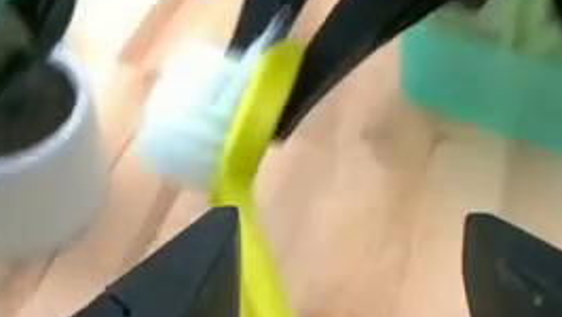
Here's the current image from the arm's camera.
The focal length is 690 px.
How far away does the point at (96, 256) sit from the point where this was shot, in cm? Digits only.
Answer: 36
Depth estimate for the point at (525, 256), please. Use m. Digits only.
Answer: 0.09
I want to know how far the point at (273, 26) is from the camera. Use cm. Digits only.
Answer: 17
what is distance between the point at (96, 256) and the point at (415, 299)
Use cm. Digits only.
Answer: 17
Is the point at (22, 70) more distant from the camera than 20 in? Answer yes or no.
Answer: no
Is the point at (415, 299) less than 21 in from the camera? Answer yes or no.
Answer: yes
